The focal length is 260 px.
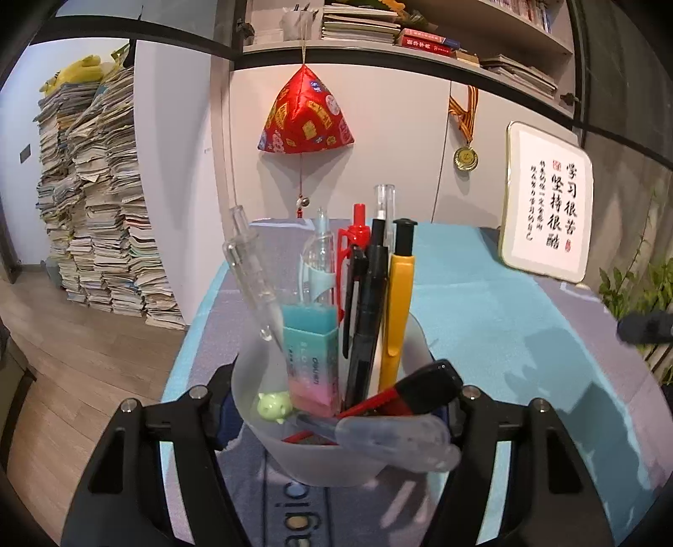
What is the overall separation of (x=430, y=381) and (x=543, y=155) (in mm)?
436

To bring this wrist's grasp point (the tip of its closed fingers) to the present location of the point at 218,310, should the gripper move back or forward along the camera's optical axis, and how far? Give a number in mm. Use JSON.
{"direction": "forward", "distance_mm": 102}

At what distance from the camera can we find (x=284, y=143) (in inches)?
17.62

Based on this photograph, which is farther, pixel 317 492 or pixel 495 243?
pixel 495 243

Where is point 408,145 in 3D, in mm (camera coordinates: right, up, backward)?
(167, 306, -542)

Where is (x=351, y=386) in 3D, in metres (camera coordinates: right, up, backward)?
(0.005, -0.043, -0.092)

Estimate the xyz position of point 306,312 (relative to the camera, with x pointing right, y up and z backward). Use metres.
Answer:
(-0.011, -0.013, -0.089)

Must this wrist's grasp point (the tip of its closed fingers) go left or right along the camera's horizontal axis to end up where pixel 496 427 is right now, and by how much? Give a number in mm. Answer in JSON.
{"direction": "right", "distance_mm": 45}

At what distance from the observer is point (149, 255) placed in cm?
71.3

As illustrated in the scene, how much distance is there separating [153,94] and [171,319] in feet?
2.565

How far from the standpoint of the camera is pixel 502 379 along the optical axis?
177 millimetres

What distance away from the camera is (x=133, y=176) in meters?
0.539

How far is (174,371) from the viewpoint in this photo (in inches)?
6.66

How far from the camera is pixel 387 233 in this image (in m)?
0.090

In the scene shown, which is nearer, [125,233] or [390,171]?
[390,171]

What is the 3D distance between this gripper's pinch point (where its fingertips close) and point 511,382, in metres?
0.168

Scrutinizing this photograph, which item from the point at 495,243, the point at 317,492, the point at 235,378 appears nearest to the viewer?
the point at 235,378

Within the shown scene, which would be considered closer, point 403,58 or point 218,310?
point 218,310

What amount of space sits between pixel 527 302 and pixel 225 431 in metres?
0.339

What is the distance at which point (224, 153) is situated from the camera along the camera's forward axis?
20.99 inches

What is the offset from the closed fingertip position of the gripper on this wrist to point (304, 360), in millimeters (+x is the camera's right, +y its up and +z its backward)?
(-12, 3, 41)

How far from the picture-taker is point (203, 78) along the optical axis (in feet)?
1.217

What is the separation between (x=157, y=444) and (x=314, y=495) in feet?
0.334

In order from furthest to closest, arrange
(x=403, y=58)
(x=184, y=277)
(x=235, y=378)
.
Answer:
(x=184, y=277) > (x=403, y=58) > (x=235, y=378)

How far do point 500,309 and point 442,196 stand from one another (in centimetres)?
44.8

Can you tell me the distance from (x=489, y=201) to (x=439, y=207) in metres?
0.162

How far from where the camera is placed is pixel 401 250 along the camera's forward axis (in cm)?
8.5
